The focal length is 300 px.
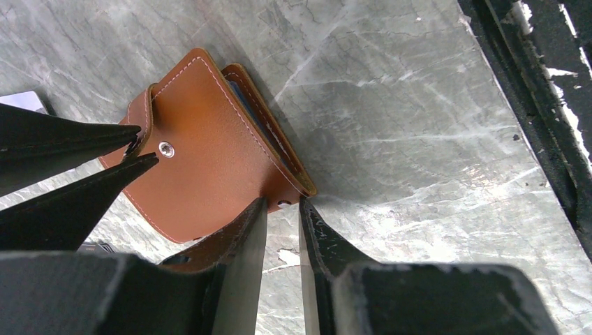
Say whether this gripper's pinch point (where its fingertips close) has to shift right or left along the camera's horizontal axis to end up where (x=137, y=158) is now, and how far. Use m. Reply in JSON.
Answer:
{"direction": "left", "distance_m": 0.060}

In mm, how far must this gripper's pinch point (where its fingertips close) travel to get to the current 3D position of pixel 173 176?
62

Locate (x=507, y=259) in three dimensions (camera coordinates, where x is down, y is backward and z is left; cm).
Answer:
(3.9, -12.8, -9.1)

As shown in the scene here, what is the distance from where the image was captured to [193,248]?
0.085 metres

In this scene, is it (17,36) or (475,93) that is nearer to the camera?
(475,93)

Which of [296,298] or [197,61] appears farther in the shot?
[296,298]

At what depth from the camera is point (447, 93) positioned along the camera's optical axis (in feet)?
0.354

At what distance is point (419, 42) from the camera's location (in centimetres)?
10.4

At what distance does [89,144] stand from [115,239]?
0.582 ft

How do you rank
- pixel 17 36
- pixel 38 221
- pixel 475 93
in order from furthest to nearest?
pixel 17 36 → pixel 475 93 → pixel 38 221

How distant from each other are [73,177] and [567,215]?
0.299 metres

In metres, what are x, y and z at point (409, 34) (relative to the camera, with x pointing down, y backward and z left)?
(-0.047, -0.104, -0.040)

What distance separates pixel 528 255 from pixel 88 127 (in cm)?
18.1

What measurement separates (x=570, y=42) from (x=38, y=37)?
252 mm

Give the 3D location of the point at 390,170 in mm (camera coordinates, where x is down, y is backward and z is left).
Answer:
(1, -130, -41)

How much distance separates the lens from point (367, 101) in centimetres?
12.0

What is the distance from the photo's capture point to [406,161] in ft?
0.410

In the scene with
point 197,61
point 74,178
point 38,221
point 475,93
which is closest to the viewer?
point 38,221

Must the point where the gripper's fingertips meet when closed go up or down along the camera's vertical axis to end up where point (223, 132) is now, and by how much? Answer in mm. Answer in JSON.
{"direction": "up", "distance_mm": 34}

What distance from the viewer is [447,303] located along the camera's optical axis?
3.1 centimetres

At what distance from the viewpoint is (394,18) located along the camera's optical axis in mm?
104

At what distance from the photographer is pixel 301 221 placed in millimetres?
115

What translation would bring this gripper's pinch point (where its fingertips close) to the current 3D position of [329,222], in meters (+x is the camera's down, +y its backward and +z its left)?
(0.010, -0.006, -0.024)

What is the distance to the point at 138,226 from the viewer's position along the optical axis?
229mm

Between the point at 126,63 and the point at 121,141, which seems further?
the point at 126,63

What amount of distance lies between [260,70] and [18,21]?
0.160 meters

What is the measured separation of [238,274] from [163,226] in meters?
0.125
